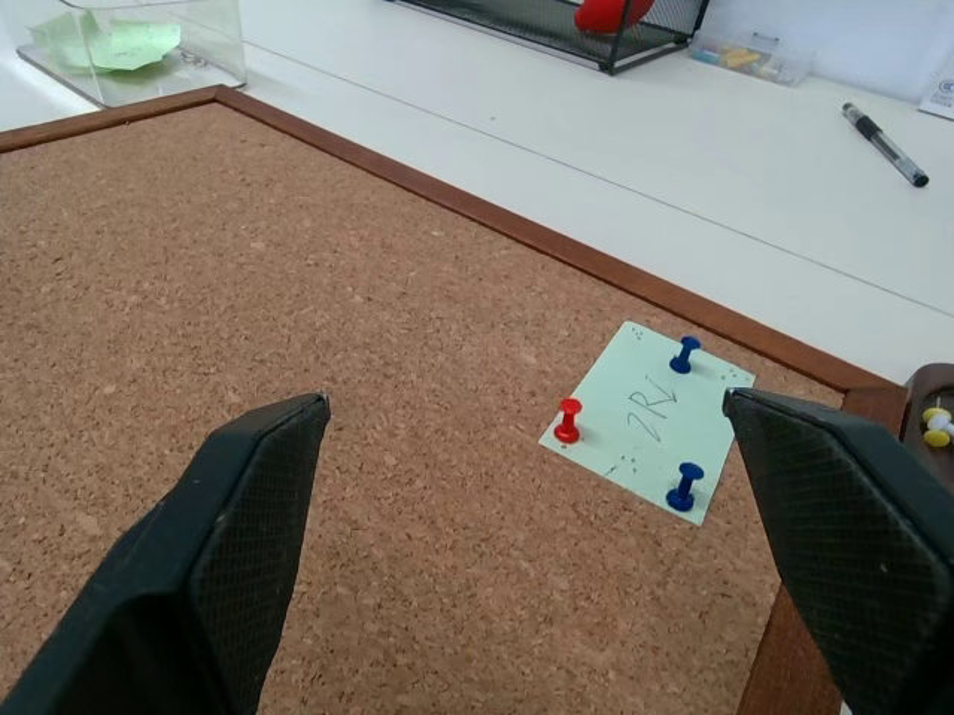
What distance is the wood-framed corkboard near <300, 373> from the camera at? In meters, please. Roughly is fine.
The wood-framed corkboard near <300, 373> sits about 0.18 m away.
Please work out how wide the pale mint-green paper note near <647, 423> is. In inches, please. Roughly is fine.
About 2 in, judging by the image.
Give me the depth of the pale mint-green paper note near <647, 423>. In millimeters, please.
Roughly 185 mm from the viewpoint.
